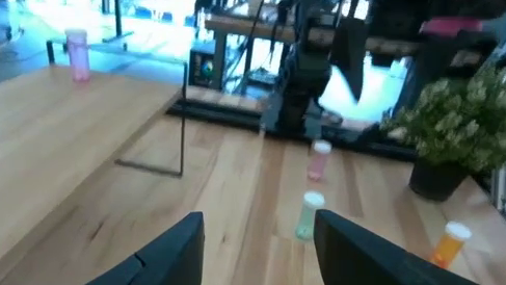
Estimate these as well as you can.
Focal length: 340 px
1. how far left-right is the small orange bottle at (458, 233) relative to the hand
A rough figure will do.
26cm right, more or less.
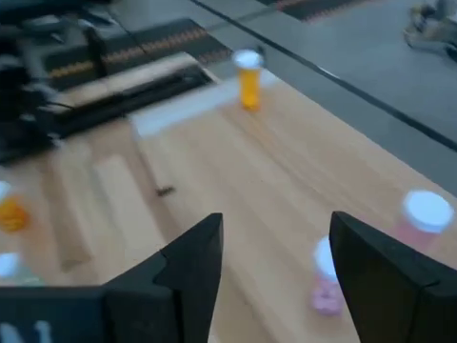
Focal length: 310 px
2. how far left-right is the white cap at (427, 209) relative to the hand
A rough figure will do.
10cm right, more or less.
